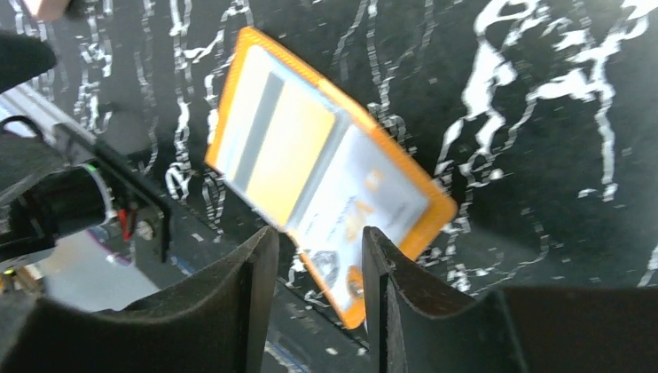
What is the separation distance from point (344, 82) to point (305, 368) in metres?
0.23

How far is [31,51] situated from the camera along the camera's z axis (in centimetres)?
20.2

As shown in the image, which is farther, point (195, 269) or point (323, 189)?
point (195, 269)

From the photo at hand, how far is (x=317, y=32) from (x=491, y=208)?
12.5 cm

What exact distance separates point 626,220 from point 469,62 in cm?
8.9

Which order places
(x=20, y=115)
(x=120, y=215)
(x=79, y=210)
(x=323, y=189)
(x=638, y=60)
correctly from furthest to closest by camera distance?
(x=20, y=115) → (x=120, y=215) → (x=79, y=210) → (x=323, y=189) → (x=638, y=60)

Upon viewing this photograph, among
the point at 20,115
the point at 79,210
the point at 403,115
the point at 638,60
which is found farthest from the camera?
the point at 20,115

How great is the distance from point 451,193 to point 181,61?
0.679 ft

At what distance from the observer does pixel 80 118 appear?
0.40 m

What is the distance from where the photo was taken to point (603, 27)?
13.3 centimetres

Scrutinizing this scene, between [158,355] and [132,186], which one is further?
[132,186]

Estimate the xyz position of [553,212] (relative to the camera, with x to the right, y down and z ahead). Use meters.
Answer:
(0.096, 0.011, 0.161)

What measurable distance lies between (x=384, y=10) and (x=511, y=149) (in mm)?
85

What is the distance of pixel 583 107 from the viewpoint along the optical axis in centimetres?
14.4

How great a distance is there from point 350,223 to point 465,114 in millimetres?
81

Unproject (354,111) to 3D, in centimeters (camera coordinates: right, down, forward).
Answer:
(1.3, -3.8, 19.6)

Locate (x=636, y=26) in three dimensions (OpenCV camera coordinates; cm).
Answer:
(10.5, -5.5, 12.8)

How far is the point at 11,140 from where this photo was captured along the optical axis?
0.14 meters

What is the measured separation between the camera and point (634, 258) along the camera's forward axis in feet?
0.49

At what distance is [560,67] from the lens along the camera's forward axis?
5.68 inches

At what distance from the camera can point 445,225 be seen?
0.633ft

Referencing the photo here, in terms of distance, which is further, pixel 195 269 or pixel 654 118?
pixel 195 269

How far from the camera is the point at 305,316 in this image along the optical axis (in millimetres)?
285
